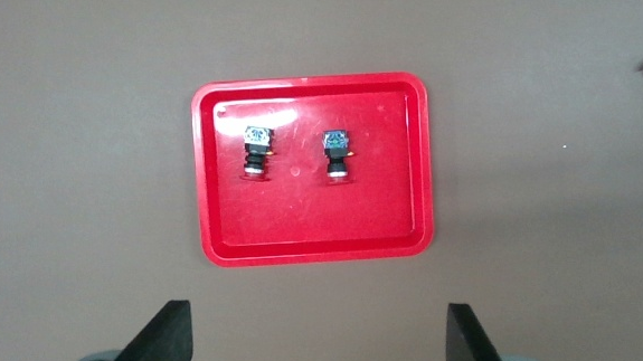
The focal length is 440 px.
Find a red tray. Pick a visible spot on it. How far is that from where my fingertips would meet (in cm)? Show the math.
Where the fingertips would meet: pixel (319, 329), depth ≈ 16.4 cm
Red tray: pixel (292, 217), depth ≈ 64.8 cm
Forward = object depth - fingertip depth = 64.8 - 16.4 = 48.4 cm
Right of the fingertips ≈ -7.1 cm
Down from the fingertips ≈ 1.5 cm
Distance = √(forward² + right² + down²) = √(48.4² + (-7.1)² + 1.5²) = 48.9 cm
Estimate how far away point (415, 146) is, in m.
0.634
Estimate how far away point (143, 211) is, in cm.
64.0
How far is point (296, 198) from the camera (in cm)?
64.7
